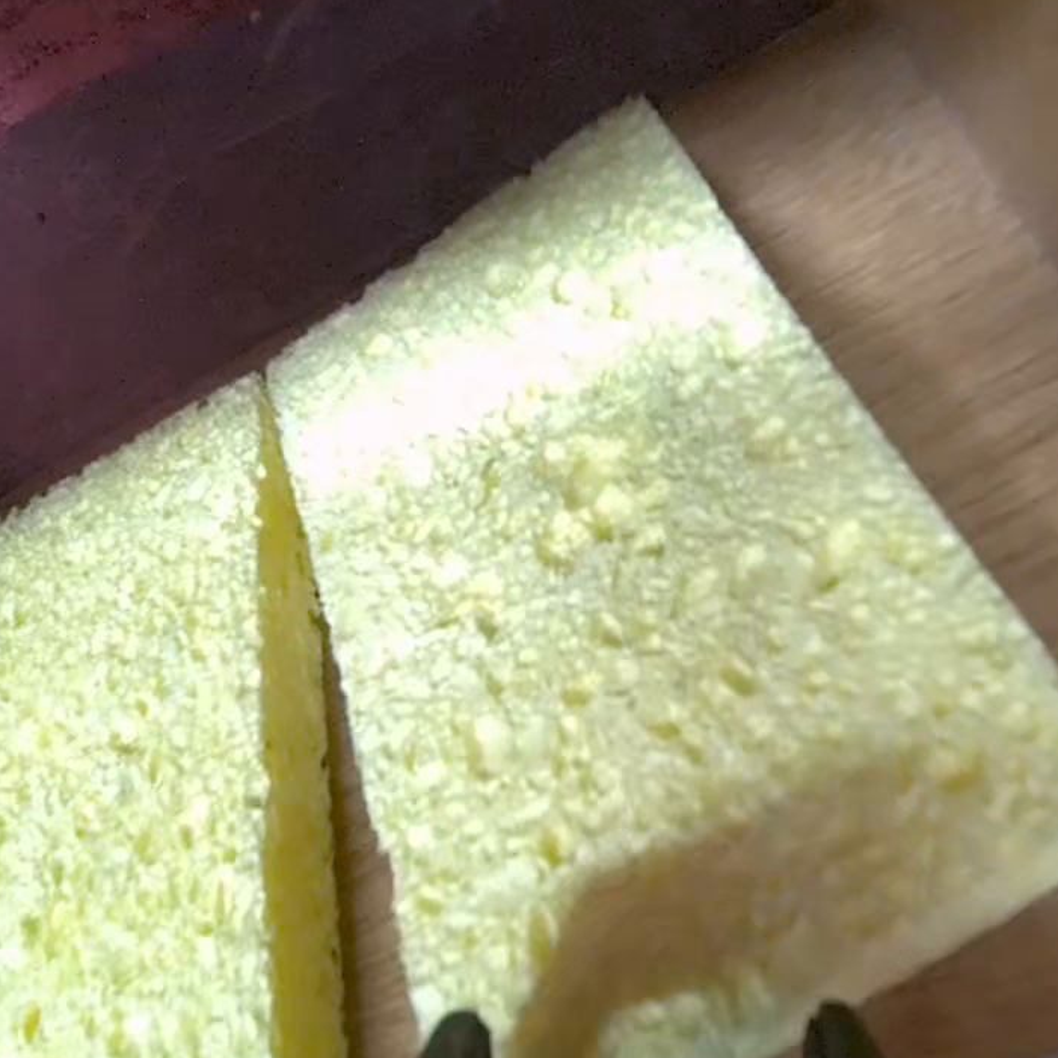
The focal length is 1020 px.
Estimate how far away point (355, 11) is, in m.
0.300
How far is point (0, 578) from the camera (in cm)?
17.8
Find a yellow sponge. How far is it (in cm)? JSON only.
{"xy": [731, 756], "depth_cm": 11.1}
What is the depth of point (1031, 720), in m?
0.100
